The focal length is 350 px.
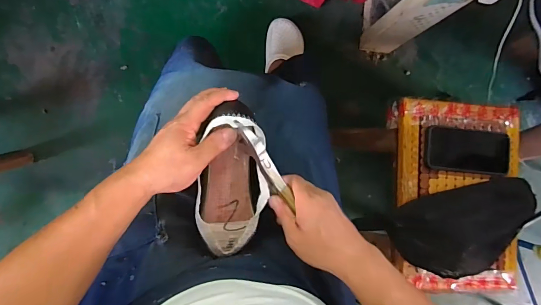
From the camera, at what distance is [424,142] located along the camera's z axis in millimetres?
642

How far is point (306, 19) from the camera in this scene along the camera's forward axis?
110.0cm

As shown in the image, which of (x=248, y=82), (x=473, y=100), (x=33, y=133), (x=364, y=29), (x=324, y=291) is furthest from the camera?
(x=473, y=100)

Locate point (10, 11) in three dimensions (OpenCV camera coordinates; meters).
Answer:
(-0.726, -0.393, 0.948)

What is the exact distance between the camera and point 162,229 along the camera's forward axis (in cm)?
44.4

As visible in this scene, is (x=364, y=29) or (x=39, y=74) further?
(x=364, y=29)

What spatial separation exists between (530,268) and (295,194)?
4.796 ft

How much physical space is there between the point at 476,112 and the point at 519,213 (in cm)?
19.9

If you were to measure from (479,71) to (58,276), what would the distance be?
1337 mm

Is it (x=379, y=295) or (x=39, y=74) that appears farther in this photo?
(x=39, y=74)

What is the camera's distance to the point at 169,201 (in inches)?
18.03

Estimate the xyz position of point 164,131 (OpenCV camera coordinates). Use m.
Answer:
(-0.118, -0.023, 0.382)

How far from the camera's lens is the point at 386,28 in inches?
37.29

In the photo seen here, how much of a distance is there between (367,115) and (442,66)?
29.5cm

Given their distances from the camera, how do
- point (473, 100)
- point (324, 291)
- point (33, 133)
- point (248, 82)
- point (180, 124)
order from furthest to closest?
1. point (473, 100)
2. point (33, 133)
3. point (248, 82)
4. point (324, 291)
5. point (180, 124)

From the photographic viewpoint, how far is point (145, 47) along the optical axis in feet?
3.320

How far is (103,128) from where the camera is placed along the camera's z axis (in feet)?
3.235

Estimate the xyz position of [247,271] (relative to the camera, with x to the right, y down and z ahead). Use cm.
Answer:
(-3.1, 16.0, 46.6)

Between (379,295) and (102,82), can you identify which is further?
(102,82)

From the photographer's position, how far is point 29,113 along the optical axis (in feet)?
3.060

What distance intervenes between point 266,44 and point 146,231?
77.3 centimetres

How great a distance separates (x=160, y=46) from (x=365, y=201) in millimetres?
789

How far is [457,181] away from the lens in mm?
654
